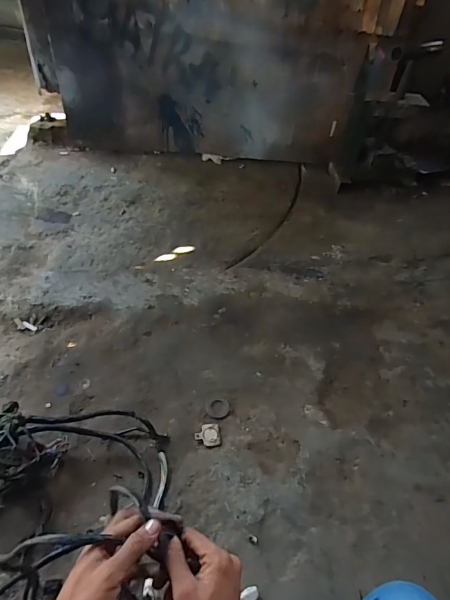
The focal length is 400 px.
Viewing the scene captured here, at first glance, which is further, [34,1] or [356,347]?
[34,1]

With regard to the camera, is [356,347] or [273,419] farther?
[356,347]

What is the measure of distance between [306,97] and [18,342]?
1.320 meters

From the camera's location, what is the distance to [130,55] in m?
1.449

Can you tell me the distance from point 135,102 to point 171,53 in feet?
0.803

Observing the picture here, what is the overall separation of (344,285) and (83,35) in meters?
1.229

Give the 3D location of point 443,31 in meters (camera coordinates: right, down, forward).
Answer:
(0.879, -1.080, 1.599)

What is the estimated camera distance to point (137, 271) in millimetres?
1219

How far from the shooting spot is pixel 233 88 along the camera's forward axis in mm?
1517

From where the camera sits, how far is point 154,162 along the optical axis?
1.668 metres

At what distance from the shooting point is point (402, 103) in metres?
1.379

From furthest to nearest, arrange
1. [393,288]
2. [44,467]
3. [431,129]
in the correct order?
[431,129], [393,288], [44,467]

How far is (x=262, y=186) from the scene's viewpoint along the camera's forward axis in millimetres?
1601

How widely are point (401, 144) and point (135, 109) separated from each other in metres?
1.240

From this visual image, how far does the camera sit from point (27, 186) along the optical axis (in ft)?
4.946

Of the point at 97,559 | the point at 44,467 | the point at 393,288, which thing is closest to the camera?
the point at 97,559

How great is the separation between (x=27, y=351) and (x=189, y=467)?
0.516 metres

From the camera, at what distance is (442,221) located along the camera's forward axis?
151.2 cm

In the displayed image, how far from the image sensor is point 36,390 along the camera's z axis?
93.9 cm

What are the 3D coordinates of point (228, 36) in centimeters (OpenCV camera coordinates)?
(1.2, -92.3, 139.6)

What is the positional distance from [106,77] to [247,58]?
52.5 cm

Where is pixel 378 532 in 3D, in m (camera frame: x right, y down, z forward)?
(0.288, 0.437, 0.749)

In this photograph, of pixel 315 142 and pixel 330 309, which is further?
pixel 315 142
